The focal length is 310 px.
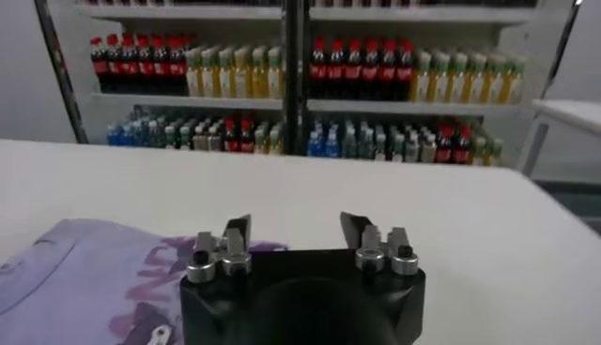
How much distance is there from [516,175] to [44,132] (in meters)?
2.785

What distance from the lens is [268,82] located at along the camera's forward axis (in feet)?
4.380

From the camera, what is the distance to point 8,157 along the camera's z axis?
0.577m

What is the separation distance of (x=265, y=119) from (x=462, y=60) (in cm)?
91.7

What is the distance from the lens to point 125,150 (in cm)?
61.7

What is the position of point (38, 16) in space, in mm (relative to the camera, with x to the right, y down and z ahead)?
(-1594, -961, 1863)

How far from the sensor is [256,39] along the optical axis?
5.076 ft

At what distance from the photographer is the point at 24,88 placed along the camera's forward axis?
2073mm

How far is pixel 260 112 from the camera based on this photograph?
5.180ft

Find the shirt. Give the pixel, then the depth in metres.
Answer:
(85, 280), 0.311 metres

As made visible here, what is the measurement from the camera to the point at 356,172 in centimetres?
54.0

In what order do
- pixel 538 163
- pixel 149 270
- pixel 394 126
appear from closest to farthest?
pixel 149 270, pixel 394 126, pixel 538 163

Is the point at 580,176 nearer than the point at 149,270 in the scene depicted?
No

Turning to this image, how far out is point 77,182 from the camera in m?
0.497

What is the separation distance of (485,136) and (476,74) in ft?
0.982

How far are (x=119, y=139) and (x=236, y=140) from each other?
586 millimetres

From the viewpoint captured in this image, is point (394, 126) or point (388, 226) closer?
point (388, 226)

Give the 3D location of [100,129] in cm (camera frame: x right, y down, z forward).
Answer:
(-100.0, -22.8, 152.2)
